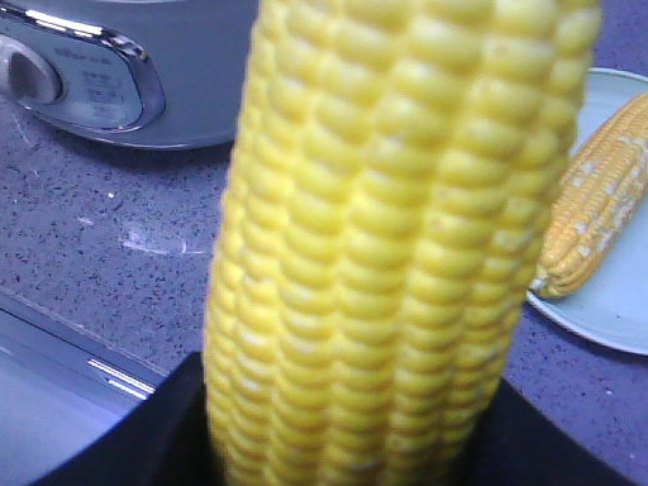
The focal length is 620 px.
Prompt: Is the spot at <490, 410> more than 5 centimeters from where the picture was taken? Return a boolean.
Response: true

